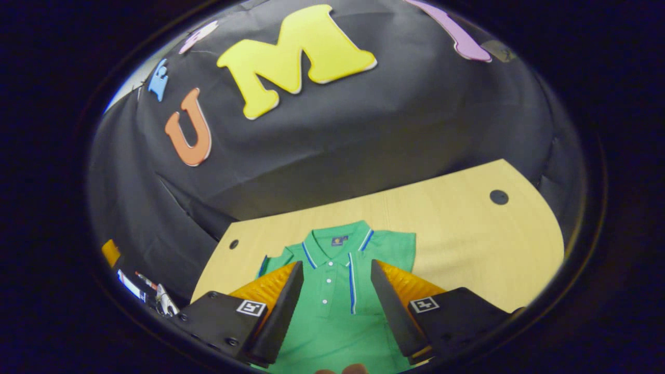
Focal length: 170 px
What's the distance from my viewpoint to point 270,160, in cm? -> Close to 43.3 cm.
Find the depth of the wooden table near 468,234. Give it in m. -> Close to 0.242 m.
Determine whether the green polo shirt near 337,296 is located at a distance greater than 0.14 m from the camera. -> yes
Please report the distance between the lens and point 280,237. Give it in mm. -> Close to 466 mm.
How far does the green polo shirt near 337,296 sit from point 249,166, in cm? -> 44.9 cm
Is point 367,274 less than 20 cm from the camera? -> no
